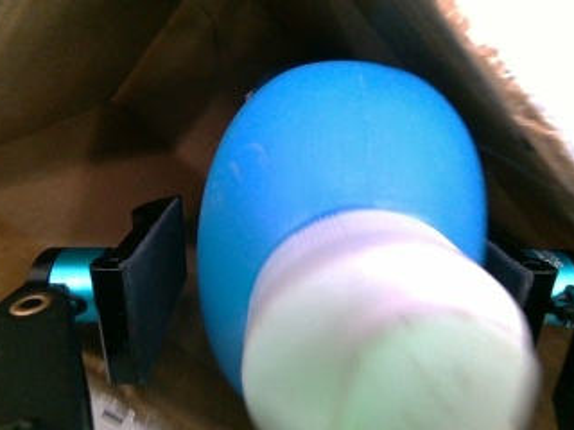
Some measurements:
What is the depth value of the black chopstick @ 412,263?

No black chopstick in view, so I can't say.

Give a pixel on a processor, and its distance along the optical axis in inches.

No processor in view, so I can't say.

